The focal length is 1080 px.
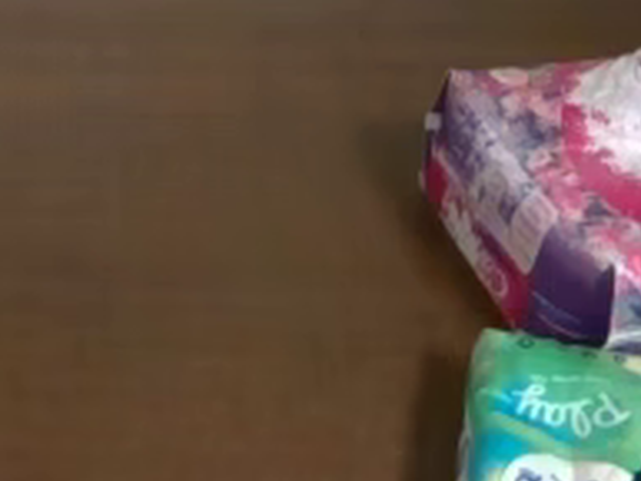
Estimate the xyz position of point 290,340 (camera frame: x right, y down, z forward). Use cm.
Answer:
(-1.2, 3.3, 37.6)

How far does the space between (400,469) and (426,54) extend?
277mm

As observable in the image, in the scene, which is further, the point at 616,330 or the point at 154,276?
the point at 154,276

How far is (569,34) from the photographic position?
59.9 centimetres

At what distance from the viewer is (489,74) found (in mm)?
419

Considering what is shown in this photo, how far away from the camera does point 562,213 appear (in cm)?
36.1

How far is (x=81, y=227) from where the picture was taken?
407mm

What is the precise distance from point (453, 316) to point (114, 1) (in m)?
0.28

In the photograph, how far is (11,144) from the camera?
0.45 m

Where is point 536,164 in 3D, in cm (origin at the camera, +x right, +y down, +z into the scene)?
(6.9, -2.6, 38.0)

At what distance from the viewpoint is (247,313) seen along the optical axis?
381 mm

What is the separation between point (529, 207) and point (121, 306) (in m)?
0.14

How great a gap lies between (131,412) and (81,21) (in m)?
0.28

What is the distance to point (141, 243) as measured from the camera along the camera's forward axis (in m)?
0.41

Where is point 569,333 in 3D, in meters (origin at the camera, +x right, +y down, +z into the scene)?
(0.072, 0.027, 0.358)

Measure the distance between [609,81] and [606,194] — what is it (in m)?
0.06

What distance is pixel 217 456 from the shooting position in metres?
0.33

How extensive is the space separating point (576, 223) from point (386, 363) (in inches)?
2.90

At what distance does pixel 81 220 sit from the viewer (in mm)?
411
